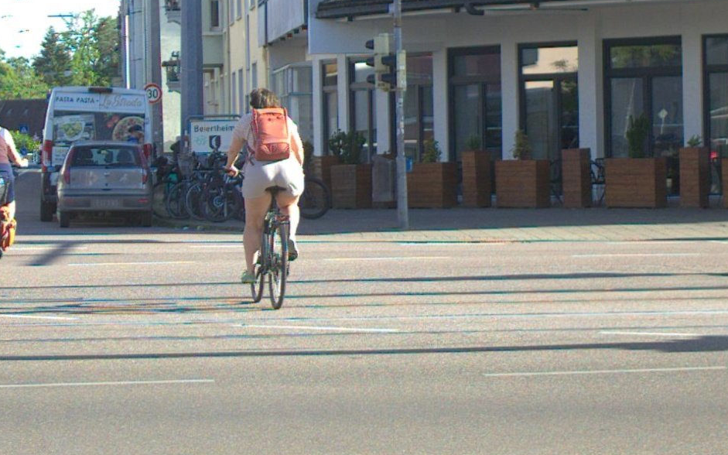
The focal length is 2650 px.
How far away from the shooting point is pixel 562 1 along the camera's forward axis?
45936 millimetres

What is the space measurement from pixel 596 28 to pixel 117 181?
33.5ft

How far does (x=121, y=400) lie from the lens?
46.8 feet

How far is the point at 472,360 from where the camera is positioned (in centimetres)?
1642

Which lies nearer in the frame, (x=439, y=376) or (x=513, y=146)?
(x=439, y=376)

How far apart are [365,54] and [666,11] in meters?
9.68

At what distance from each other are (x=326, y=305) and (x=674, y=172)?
23773 mm

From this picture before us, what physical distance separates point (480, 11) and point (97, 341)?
32.9 m

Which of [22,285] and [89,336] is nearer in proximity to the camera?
[89,336]

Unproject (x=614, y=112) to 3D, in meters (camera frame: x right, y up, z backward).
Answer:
(4.58, 2.09, -48.74)

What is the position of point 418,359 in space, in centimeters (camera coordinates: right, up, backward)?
(34, -81, -1651)

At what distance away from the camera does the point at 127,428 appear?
1294 cm

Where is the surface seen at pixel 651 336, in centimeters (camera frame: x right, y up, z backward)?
(190, -72, -1776)

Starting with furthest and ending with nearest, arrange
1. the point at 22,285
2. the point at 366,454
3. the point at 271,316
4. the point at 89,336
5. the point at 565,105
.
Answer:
the point at 565,105 > the point at 22,285 > the point at 271,316 > the point at 89,336 > the point at 366,454

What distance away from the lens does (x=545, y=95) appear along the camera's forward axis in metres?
50.4

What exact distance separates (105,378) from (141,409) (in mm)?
1710

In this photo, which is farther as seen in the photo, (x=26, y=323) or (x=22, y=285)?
(x=22, y=285)

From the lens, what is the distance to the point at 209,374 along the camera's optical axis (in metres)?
15.5

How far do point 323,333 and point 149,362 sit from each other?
2.30 meters

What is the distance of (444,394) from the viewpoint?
14.5 m

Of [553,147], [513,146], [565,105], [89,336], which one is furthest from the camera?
[565,105]

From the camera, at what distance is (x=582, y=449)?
12133 mm

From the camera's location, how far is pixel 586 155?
4988 cm
